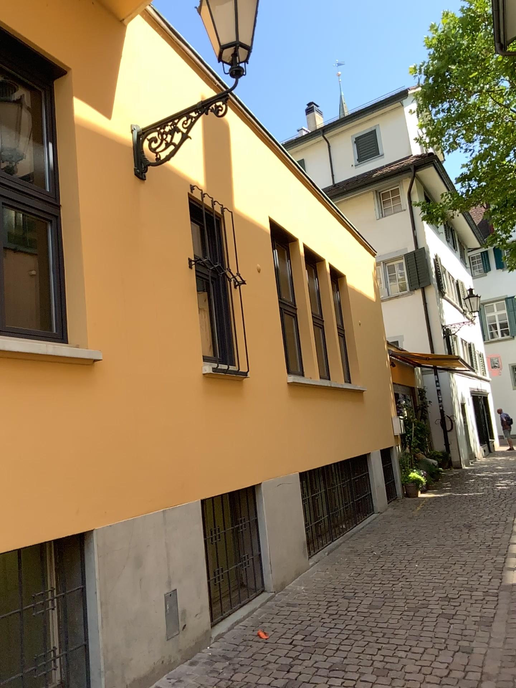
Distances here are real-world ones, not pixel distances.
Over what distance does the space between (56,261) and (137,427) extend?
1.25m

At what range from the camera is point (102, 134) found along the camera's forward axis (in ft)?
13.6

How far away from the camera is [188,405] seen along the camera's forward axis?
4.61 meters

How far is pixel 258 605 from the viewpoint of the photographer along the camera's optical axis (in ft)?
16.3

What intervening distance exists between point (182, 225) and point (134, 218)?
66 centimetres

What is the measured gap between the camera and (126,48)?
4.61 meters

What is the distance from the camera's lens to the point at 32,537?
3051 mm

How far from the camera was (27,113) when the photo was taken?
157 inches

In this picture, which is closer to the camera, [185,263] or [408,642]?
[408,642]

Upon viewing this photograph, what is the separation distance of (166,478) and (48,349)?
141 cm

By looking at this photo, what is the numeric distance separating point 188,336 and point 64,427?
1628 mm

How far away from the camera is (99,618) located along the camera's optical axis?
3.39 meters

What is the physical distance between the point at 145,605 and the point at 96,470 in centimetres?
95

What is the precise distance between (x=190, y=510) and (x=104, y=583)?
3.14ft

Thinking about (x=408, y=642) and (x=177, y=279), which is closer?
(x=408, y=642)

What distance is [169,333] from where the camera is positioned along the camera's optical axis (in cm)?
452

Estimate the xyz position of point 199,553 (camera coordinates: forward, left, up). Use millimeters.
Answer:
(4371, 459, -1615)

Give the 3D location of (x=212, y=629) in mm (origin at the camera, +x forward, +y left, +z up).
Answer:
(4371, 357, -2190)

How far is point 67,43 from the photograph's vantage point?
13.1ft

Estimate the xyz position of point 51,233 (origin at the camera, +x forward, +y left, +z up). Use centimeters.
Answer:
(384, 140, 73)
